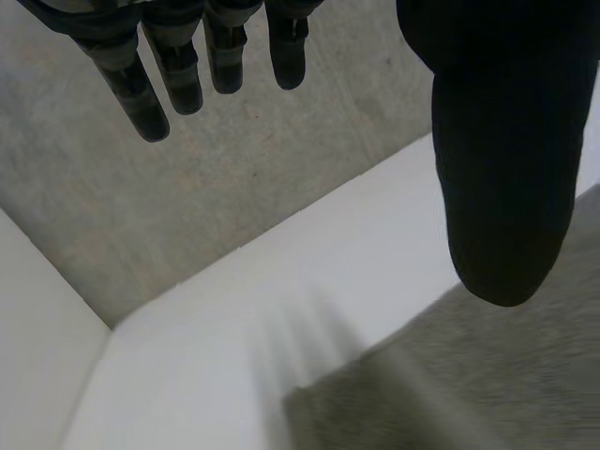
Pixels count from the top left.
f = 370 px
### Of the point at (221, 378) and the point at (67, 273), which is a longer way from the camera?
point at (67, 273)

### Nearer to camera: the point at (106, 91), or the point at (265, 383)?
point at (265, 383)

### Determine whether the point at (92, 383) or the point at (269, 165) is closer to the camera.
point at (92, 383)

### I need the actual distance from the point at (265, 383) to the point at (92, 383), not the on-screen one. Report lengths in millimeters.
294

### Find the distance between the point at (43, 38) and the camera. Report lengths in millimeters.
500

